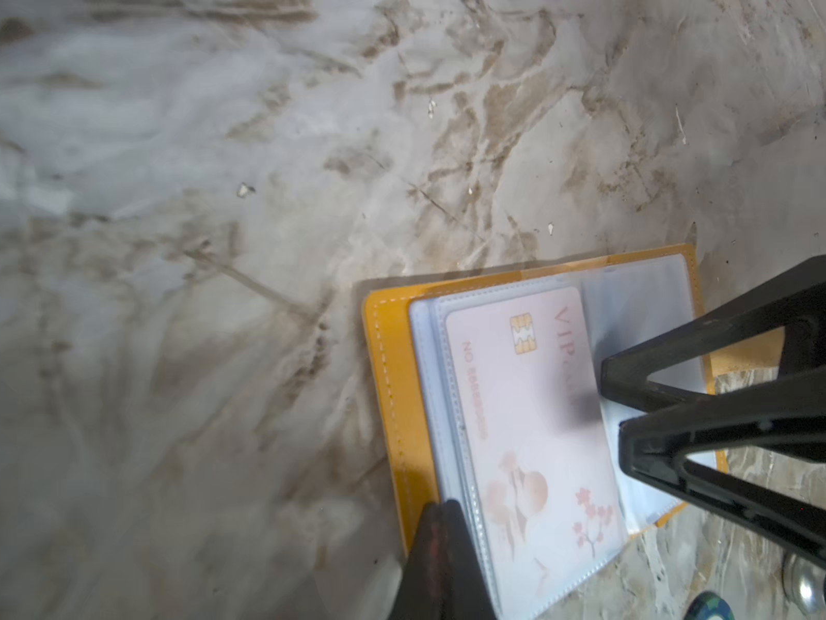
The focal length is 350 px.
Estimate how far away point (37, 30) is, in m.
0.074
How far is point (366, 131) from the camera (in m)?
0.105
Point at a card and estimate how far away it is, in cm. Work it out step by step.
Location: (521, 354)
Edges: (510, 299), (566, 591)
Size in pixels = √((566 − 510)² + (591 − 299)²) = 297 px
Real size ≈ 8.9 cm
Distance from the camera = focal length × real size / size in pixels = 350 × 8.9 / 297 = 10.5 cm
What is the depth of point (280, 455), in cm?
8.9
